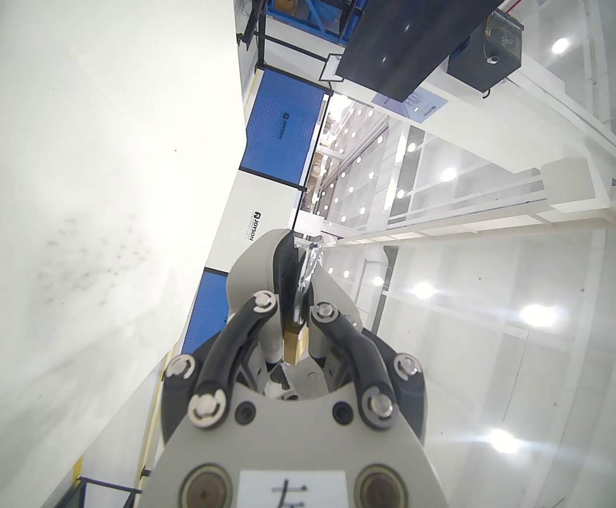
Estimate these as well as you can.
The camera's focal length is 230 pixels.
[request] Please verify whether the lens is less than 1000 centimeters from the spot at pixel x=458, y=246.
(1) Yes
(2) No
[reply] (1) Yes
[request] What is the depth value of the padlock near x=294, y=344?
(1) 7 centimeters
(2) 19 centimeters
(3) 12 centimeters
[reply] (3) 12 centimeters
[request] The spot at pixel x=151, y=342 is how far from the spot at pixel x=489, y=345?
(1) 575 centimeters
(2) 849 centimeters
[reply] (1) 575 centimeters
